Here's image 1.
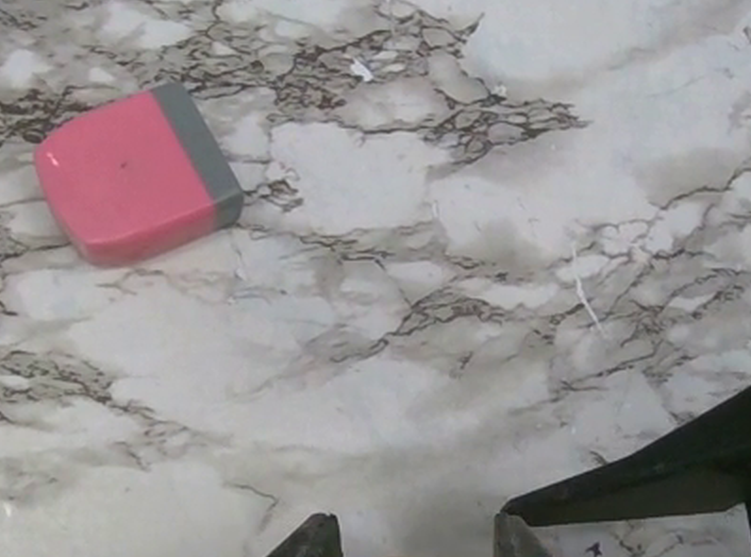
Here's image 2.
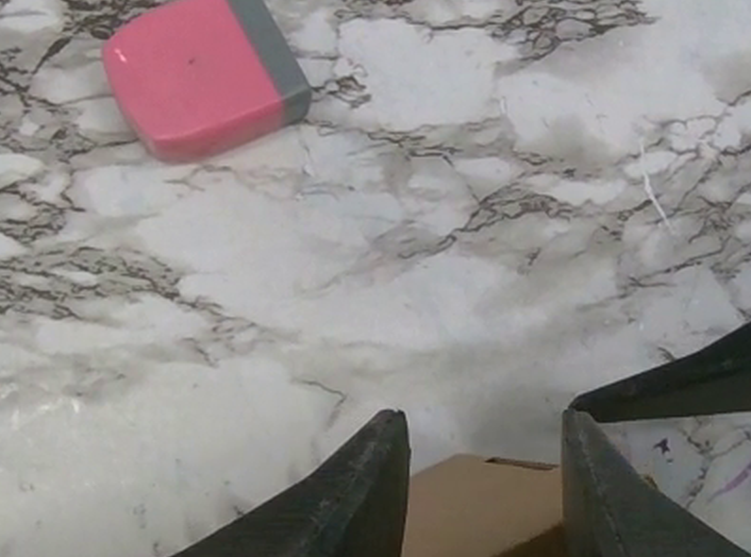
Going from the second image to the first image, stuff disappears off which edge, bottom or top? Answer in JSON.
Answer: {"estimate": "bottom"}
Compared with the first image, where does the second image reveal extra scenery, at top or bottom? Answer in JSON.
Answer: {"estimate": "bottom"}
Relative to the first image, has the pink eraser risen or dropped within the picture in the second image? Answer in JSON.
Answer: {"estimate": "risen"}
